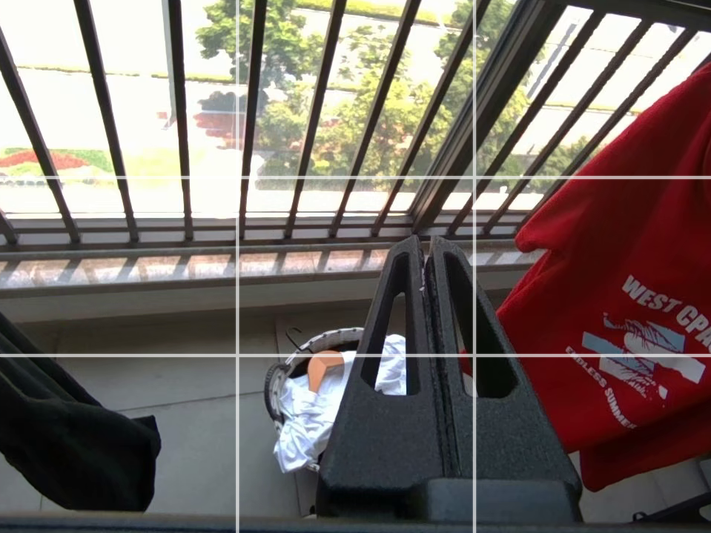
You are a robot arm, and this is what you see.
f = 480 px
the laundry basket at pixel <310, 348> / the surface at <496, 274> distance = 0.70 m
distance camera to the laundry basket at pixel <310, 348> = 1.20 m
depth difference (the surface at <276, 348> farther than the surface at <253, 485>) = 0.20 m
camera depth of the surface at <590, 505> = 1.42 m
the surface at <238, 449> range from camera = 1.30 m
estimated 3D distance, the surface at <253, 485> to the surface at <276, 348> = 0.38 m
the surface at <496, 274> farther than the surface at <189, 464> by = 0.30 m
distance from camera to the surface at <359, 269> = 1.36 m
